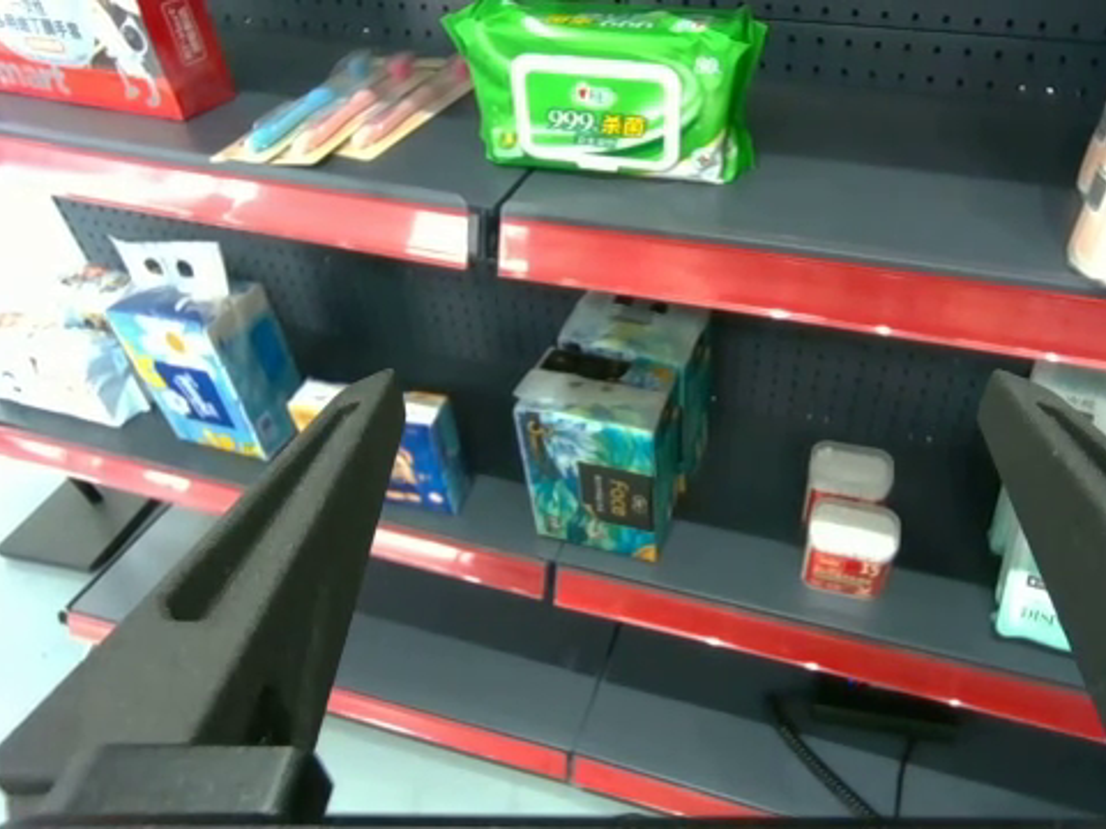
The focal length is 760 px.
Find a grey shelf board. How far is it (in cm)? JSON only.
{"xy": [434, 171], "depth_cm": 55.0}
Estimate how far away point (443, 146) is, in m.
0.584
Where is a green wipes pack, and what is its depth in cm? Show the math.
Position in the image: (607, 81)
Opposite edges: (472, 83), (741, 96)
Size in the image = √((741 - 472)² + (96 - 83)²) = 269 px
Actual size ≈ 18.5 cm
Depth = focal length · actual size / size in the image = 760 · 18.5 / 269 = 52.3 cm
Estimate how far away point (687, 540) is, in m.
0.794
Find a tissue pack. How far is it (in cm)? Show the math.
Position in the image: (203, 344)
Opposite edges: (180, 292), (251, 454)
Size in the image = √((251 - 180)² + (454 - 292)²) = 177 px
Actual size ≈ 18.6 cm
Depth = focal length · actual size / size in the image = 760 · 18.6 / 177 = 79.9 cm
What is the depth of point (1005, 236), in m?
0.481
